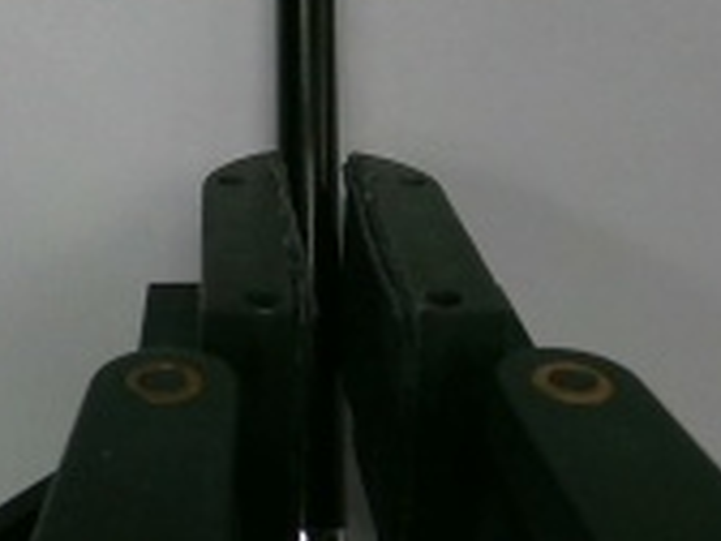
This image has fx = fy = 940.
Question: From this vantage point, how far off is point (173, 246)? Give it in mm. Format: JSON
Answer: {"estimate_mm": 111}

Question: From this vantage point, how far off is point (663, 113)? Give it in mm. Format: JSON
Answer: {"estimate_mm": 121}

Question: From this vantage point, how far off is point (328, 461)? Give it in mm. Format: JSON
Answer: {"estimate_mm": 91}

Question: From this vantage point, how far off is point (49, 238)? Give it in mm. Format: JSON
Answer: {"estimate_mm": 109}

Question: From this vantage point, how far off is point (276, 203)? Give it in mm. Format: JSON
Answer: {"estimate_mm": 85}

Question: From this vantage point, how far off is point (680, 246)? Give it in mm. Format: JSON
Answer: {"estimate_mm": 119}

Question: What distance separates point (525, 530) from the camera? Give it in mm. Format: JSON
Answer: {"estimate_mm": 68}

